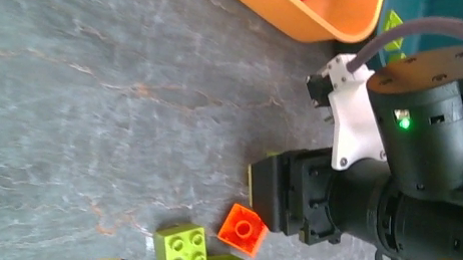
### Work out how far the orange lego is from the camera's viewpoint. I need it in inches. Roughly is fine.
About 13in.

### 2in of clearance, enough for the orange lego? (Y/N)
Y

